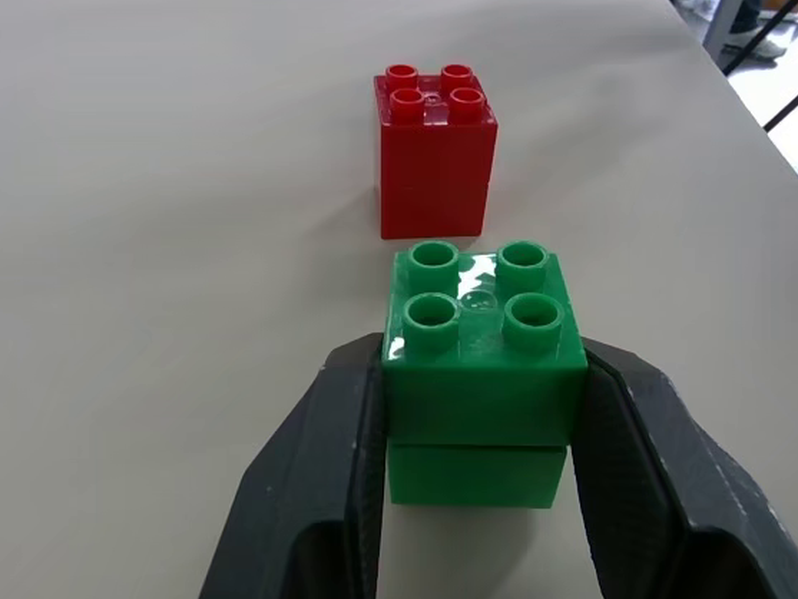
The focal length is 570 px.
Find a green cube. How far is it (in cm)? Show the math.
Pixel: (479, 358)
Endpoints: (383, 343), (580, 343)
Size in the image = 580 - 383 = 197 px
Physical size ≈ 3.1 cm
Distance from the camera = focal length · physical size / size in the image = 570 · 3.1 / 197 = 9.0 cm
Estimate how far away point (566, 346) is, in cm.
8.8
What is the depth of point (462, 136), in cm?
15.3
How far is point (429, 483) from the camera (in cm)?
10.4
